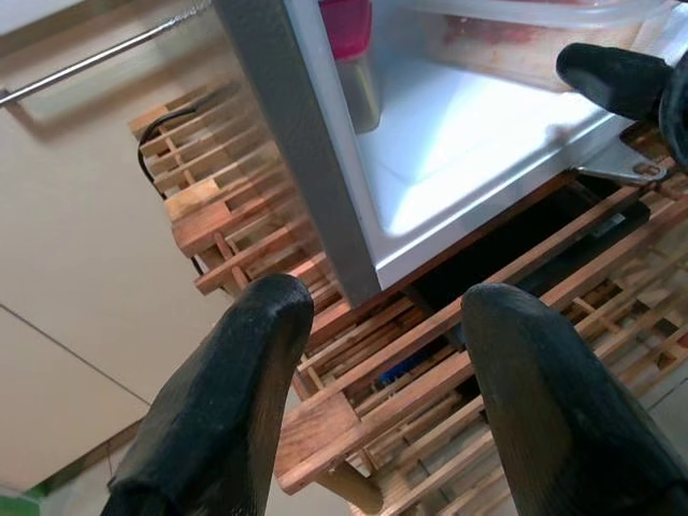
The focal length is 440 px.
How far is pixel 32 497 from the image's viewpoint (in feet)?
2.888

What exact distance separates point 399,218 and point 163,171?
30.2cm

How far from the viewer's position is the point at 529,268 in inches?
10.98

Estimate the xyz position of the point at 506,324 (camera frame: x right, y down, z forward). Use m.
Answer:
(0.029, 0.012, 0.080)

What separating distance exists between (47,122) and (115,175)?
9.5cm

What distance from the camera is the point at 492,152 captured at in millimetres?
290

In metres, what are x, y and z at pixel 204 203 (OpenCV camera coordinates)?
(-0.124, -0.048, 0.376)

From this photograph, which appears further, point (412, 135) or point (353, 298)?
point (412, 135)

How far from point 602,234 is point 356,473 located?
0.238m

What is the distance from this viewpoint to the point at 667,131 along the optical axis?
0.197 meters

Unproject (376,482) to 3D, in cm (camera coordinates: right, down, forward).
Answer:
(2.5, 19.8, 38.6)

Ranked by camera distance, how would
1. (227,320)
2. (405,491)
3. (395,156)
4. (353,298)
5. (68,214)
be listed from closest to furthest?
(227,320)
(353,298)
(395,156)
(405,491)
(68,214)

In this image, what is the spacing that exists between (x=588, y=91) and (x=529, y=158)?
0.202 ft

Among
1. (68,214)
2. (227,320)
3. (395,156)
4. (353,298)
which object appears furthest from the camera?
(68,214)

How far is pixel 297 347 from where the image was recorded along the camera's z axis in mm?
94

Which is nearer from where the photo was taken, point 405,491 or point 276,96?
point 276,96

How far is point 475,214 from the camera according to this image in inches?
10.89

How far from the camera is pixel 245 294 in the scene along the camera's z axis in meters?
0.084

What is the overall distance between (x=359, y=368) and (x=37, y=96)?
47.6 centimetres

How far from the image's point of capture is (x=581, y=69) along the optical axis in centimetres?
22.1

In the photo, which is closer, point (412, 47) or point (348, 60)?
point (348, 60)

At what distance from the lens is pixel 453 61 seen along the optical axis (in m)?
0.358

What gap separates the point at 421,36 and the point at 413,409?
0.300 meters
